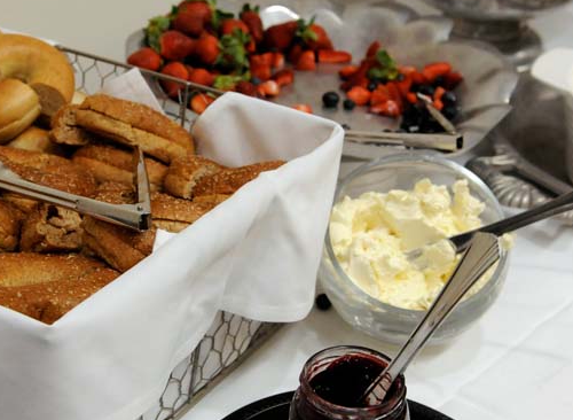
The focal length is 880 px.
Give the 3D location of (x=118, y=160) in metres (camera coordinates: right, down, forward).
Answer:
(-0.15, -0.04, 0.77)

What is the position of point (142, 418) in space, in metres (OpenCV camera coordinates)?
(-0.11, 0.16, 0.68)

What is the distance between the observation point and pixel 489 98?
116 centimetres

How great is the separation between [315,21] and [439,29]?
201 mm

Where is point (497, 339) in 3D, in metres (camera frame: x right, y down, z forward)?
(0.20, 0.12, 0.86)

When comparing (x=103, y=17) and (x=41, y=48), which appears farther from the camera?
(x=103, y=17)

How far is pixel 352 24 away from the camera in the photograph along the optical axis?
1410mm

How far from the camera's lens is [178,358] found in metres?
0.63

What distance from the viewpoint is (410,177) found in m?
0.91

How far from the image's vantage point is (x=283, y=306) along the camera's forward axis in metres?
0.71

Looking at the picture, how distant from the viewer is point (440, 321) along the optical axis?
0.62 m

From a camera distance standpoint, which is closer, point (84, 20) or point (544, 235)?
point (544, 235)

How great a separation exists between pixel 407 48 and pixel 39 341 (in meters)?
0.96

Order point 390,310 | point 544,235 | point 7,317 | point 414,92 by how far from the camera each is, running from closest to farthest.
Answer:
point 7,317 → point 390,310 → point 544,235 → point 414,92

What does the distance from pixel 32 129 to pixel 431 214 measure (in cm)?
39

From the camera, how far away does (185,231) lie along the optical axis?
0.59 m

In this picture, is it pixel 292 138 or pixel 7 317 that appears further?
pixel 292 138

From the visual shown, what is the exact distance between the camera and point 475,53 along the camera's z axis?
1.26m

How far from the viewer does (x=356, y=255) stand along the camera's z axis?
31.8 inches

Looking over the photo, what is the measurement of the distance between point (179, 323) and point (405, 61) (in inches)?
33.2

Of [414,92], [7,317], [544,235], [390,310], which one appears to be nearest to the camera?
[7,317]

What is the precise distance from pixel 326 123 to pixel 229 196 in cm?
12

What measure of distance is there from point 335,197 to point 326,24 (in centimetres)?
60
